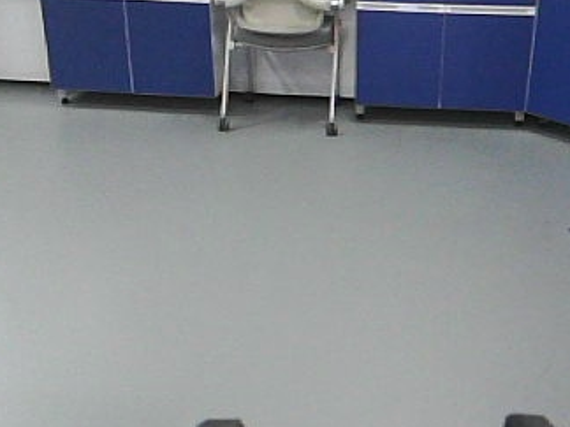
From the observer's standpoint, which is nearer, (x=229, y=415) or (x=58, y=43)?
(x=229, y=415)

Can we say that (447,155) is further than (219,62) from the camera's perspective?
No

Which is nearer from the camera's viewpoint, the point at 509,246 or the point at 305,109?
the point at 509,246

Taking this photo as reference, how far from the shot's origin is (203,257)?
2.718 m

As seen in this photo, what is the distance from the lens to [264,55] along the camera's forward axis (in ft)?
14.538

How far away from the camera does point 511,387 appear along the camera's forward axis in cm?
198.7

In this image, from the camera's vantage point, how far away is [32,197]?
3.222 m

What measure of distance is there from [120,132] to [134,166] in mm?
489

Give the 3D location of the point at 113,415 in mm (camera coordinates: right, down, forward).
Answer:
(-375, 447, 1940)

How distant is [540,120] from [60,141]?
2172 millimetres

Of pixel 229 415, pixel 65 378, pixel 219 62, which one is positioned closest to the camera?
pixel 229 415

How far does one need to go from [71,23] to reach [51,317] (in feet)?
7.193

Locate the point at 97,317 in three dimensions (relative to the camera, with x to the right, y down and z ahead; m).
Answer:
(-0.495, 0.279, 2.365)

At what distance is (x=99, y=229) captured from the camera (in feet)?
9.666

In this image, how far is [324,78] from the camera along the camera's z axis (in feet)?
14.462

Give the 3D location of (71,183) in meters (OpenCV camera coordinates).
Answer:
(-0.793, -0.108, 3.371)

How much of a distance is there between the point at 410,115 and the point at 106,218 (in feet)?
5.715

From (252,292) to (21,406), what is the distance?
72.4cm

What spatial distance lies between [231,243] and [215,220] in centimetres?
20.0

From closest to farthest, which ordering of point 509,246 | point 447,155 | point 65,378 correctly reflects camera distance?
point 65,378 → point 509,246 → point 447,155

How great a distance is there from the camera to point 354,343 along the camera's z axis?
2196 millimetres

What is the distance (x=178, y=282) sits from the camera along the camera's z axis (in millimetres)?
2554

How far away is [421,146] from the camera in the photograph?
12.170ft
